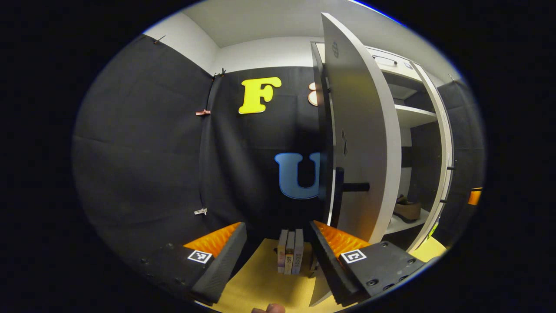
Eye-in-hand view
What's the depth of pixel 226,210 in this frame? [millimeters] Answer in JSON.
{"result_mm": 805}
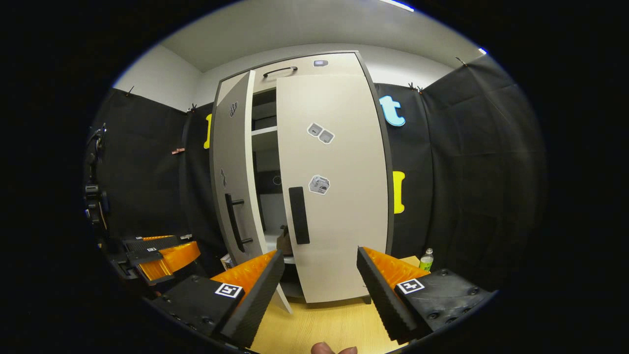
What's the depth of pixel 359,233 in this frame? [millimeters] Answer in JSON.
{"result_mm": 365}
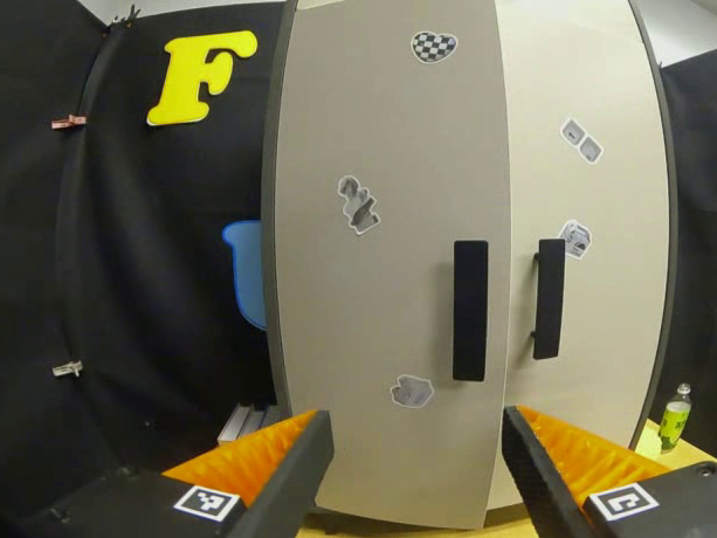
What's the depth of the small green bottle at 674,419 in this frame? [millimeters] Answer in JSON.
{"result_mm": 501}
